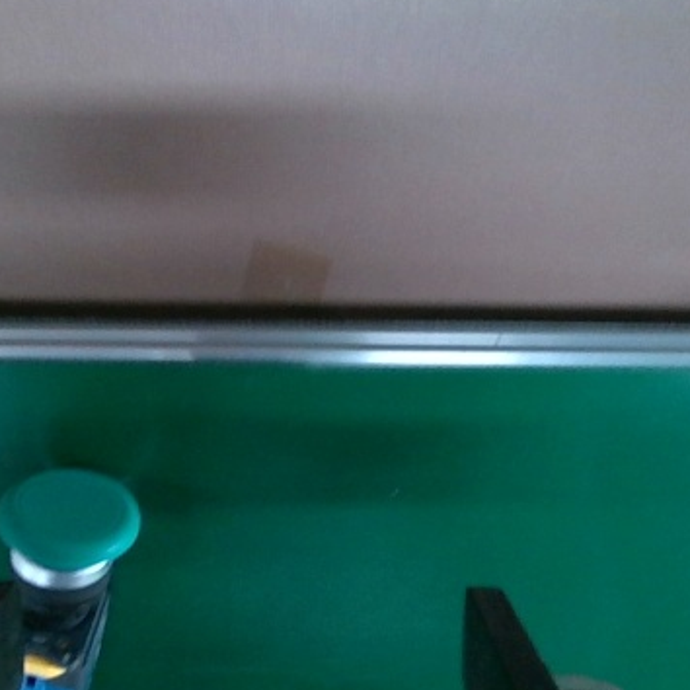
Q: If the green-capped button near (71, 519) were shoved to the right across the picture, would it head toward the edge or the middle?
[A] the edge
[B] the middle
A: B
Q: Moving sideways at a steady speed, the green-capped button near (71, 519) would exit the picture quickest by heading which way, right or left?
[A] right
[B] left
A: B
